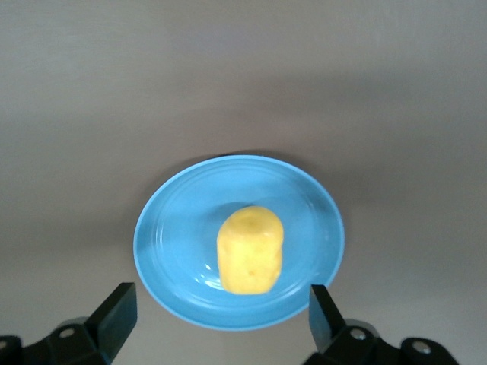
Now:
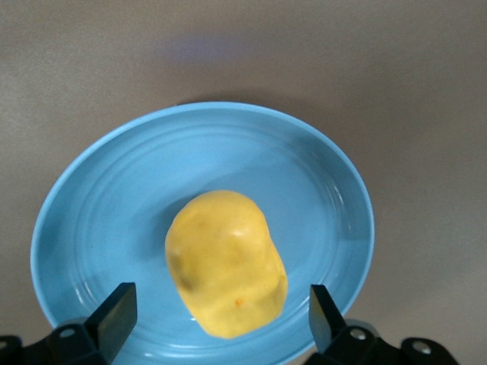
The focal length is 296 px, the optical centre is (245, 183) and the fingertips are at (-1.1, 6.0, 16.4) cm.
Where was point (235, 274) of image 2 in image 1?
[257, 257]
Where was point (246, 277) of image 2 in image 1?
[263, 260]
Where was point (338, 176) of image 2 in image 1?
[326, 211]
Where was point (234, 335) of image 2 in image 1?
[241, 293]
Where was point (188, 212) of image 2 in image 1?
[243, 213]
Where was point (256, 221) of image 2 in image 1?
[278, 231]
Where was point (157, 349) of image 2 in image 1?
[185, 294]
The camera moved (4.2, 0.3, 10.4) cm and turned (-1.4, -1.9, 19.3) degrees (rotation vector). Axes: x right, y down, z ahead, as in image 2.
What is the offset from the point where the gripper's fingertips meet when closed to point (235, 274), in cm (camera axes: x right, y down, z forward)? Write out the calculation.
Match in image 1: (257, 257)
Lens distortion: small
Corrected for the turn = (257, 257) rotated by (1.4, 1.9, -19.3) degrees = (289, 240)
Parallax in x = 289 − 235 = 54 px
Pixels from centre = 289 − 245 = 44 px
Depth = (focal length × move right − pixels from centre × move ahead) / parallax = (296 × 4.2 − 44 × 10.4) / 54 = (1243.2 − 457.6) / 54 = 785.6 / 54 = 14.5 cm
Right of the camera = (x − centre x) × depth / focal length = (235 − 245) × 14.5 / 296 = -0.5 cm
Down from the camera = (y − centre y) × depth / focal length = (274 − 183) × 14.5 / 296 = 4.5 cm
From the fingertips = (right, down, depth) − fingertips = (-0.5, 4.5, 14.5) − (-1.1, 6.0, 16.4) = (0.6, -1.5, -1.9) cm
Would the fingertips close on that exact spot? maybe
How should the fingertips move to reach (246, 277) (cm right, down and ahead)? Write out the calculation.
Match in image 1: (263, 260)
Lens distortion: small
Corrected for the turn = (263, 260) rotated by (1.4, 1.9, -19.3) degrees = (296, 241)
Parallax in x = 296 − 246 = 50 px
Pixels from centre = 296 − 245 = 51 px
Depth = (focal length × move right − pixels from centre × move ahead) / parallax = (296 × 4.2 − 51 × 10.4) / 50 = (1243.2 − 530.4) / 50 = 712.8 / 50 = 14.3 cm
Right of the camera = (x − centre x) × depth / focal length = (246 − 245) × 14.3 / 296 = 0.0 cm
Down from the camera = (y − centre y) × depth / focal length = (277 − 183) × 14.3 / 296 = 4.5 cm
From the fingertips = (right, down, depth) − fingertips = (0.0, 4.5, 14.3) − (-1.1, 6.0, 16.4) = (1.1, -1.5, -2.1) cm
Would the fingertips close on that exact spot? maybe
